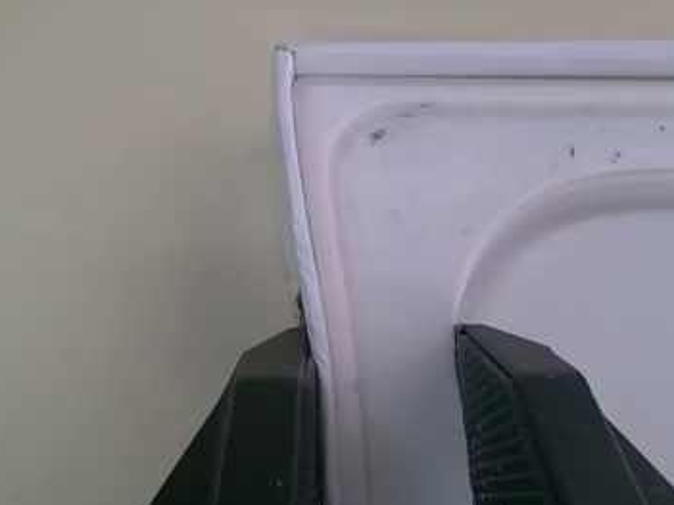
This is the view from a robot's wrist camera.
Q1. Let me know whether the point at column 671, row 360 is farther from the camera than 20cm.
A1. no

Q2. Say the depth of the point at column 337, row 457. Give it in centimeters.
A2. That's 9.1cm.

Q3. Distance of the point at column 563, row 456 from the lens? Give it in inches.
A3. About 2.6in.

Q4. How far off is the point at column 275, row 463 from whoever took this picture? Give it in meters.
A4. About 0.066m from the camera.

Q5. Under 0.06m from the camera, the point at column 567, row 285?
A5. no

